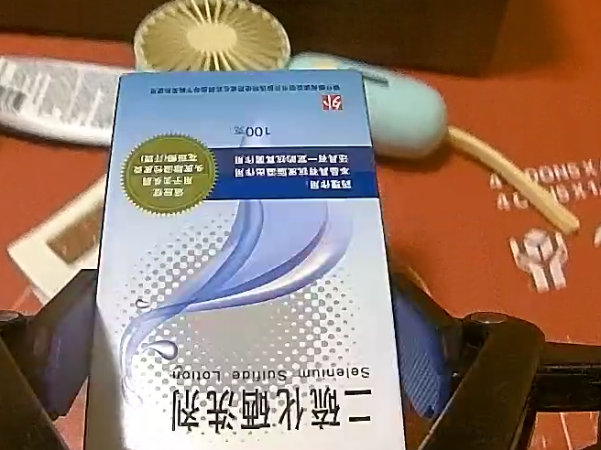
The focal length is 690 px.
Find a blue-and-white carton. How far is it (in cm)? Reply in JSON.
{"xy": [242, 346], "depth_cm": 12.0}
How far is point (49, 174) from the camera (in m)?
0.284
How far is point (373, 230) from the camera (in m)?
0.132
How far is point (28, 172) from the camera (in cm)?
28.5
